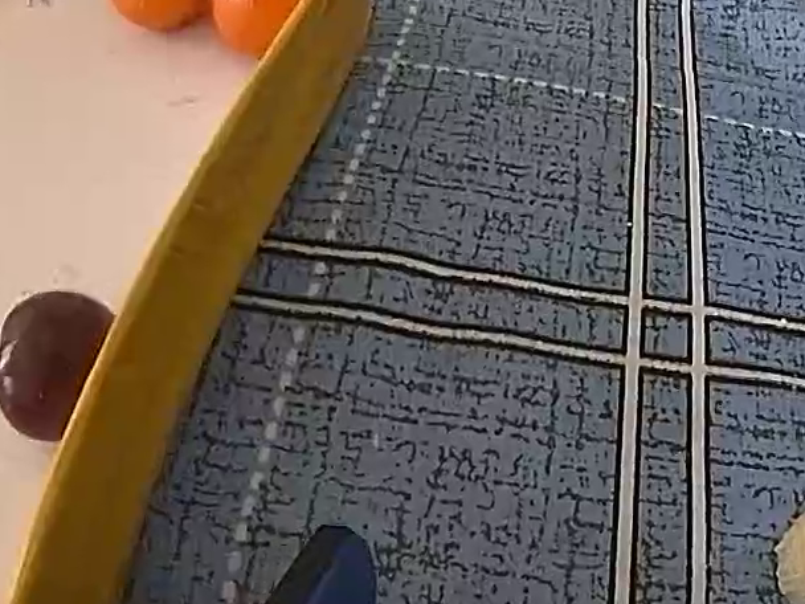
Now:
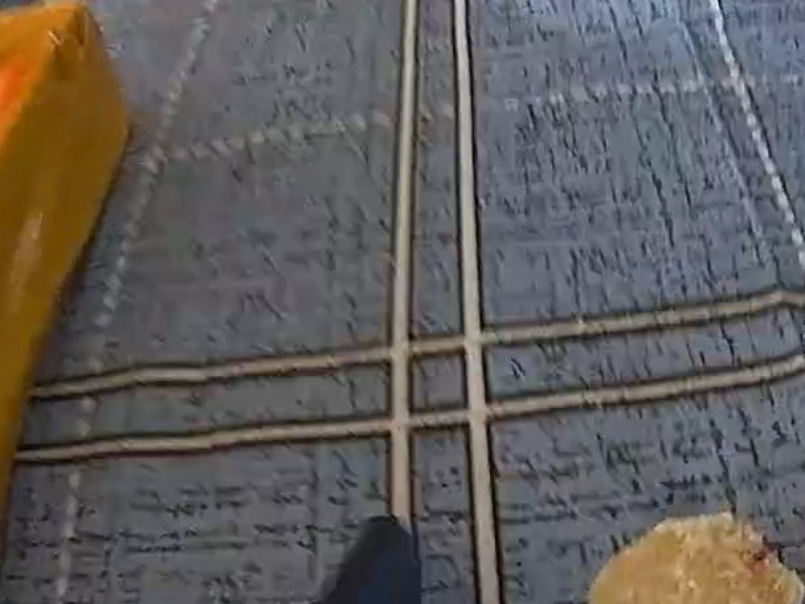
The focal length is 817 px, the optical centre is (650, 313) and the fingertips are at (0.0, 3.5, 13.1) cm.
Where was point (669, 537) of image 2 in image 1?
out of view
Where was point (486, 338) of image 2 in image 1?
[709, 311]
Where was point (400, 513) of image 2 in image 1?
[628, 436]
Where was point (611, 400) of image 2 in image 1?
[802, 386]
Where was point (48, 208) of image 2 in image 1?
[313, 82]
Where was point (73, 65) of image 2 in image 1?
out of view
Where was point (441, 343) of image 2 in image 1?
[671, 305]
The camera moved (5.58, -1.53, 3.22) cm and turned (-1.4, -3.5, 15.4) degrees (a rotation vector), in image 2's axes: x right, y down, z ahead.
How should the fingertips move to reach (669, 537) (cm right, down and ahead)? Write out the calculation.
Same point in image 1: out of view, so can't triangulate
Estimated depth ≈ 11.8 cm
Right of the camera = (x - centre x) * depth / focal length = (669 - 650) * 11.8 / 817 = 0.3 cm
Down from the camera = (y - centre y) * depth / focal length = (537 - 313) * 11.8 / 817 = 3.2 cm
Offset = (right, down, depth) - fingertips = (0.3, 3.2, 11.8) - (0.0, 3.5, 13.1) = (0.3, -0.3, -1.3) cm
Would the fingertips close on that exact spot? yes
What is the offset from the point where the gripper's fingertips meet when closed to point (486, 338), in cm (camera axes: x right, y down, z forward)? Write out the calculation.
Same point in image 1: (709, 311)
Lens distortion: small
Corrected for the turn = (709, 311) rotated by (1.4, 3.5, -15.4) degrees = (754, 269)
Parallax in x = 754 - 486 = 268 px
Pixels from centre = 754 - 650 = 104 px
Depth = (focal length * move right - pixels from centre * move ahead) / parallax = (817 * 5.58 - 104 * 3.22) / 268 = (4558.86 - 334.88) / 268 = 4223.98 / 268 = 15.8 cm
Right of the camera = (x - centre x) * depth / focal length = (486 - 650) * 15.8 / 817 = -3.2 cm
Down from the camera = (y - centre y) * depth / focal length = (338 - 313) * 15.8 / 817 = 0.5 cm
Offset = (right, down, depth) - fingertips = (-3.2, 0.5, 15.8) - (0.0, 3.5, 13.1) = (-3.2, -3.0, 2.7) cm
Would the fingertips close on that exact spot? no
